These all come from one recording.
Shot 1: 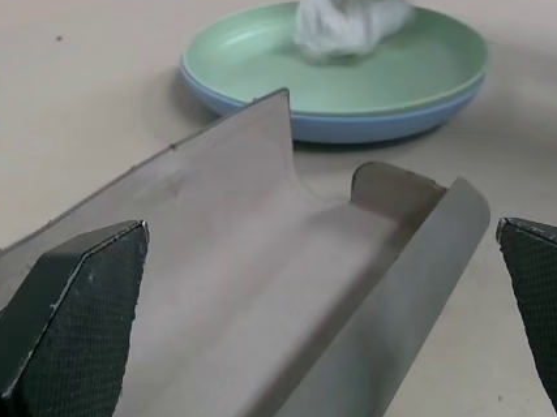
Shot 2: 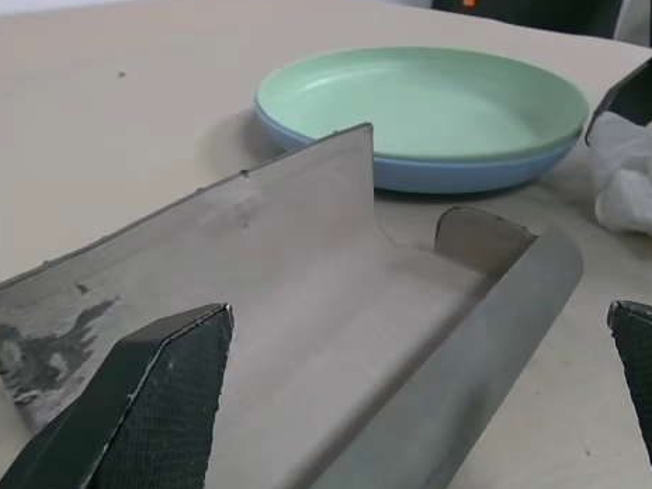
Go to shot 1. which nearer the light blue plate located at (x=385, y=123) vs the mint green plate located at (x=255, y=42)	The light blue plate
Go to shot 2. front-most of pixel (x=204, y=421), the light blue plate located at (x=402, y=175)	Pixel (x=204, y=421)
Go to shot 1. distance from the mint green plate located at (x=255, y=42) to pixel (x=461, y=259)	26.4 centimeters
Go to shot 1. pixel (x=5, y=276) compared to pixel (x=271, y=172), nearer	Pixel (x=5, y=276)
